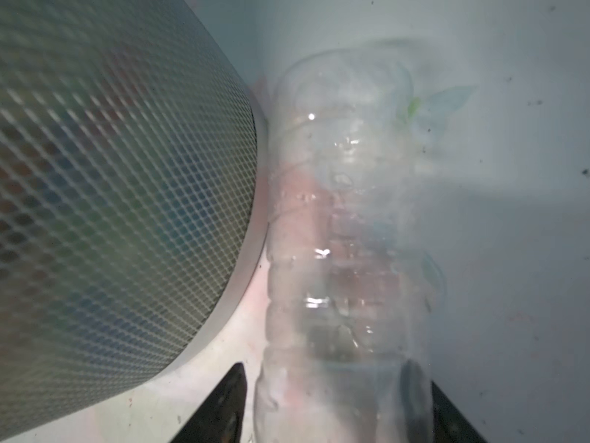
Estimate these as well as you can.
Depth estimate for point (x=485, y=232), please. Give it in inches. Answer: The camera is 3.6 in from point (x=485, y=232).
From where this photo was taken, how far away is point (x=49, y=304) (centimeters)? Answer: I'd say 6.9 cm.
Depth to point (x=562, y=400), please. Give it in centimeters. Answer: 7.1 cm.
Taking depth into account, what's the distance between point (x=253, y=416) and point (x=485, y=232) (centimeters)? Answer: The distance is about 12.3 cm.
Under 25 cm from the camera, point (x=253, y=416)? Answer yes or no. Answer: yes
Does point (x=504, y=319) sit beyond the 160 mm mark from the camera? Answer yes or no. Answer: no
